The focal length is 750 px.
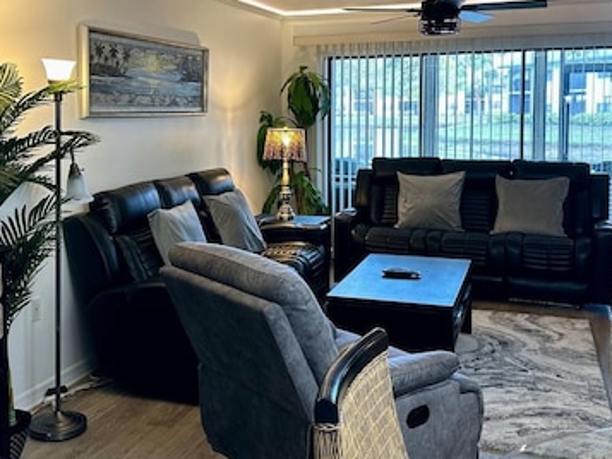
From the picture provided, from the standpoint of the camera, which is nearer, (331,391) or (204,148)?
(331,391)

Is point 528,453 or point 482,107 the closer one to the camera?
point 528,453

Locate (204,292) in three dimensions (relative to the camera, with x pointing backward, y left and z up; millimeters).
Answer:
(-2590, 351, -214)

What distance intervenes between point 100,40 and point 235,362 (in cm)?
237

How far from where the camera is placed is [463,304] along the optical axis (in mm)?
4778

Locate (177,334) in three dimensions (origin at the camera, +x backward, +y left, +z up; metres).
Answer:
(-3.75, 0.65, -0.52)

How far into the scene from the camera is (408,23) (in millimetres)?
6884

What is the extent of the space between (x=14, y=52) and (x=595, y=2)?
5.03m

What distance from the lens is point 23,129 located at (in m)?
3.66

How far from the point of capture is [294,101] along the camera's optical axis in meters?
7.03

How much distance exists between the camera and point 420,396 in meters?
2.71

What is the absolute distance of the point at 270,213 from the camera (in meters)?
6.96

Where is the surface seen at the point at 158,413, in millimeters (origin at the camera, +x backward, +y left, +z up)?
(-3790, 743, -920)

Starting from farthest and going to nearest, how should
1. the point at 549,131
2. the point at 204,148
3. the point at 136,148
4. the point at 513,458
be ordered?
the point at 549,131, the point at 204,148, the point at 136,148, the point at 513,458

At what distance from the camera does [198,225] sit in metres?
4.47

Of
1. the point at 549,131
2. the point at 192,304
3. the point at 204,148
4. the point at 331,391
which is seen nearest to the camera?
the point at 331,391

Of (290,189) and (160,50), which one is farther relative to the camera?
(290,189)

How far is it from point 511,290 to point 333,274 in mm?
1552

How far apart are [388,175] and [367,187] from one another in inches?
8.2

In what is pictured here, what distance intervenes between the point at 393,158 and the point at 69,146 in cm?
405

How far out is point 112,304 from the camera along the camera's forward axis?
3.85m

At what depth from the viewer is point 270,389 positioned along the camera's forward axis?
2.60 meters

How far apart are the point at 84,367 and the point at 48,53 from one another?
5.76ft
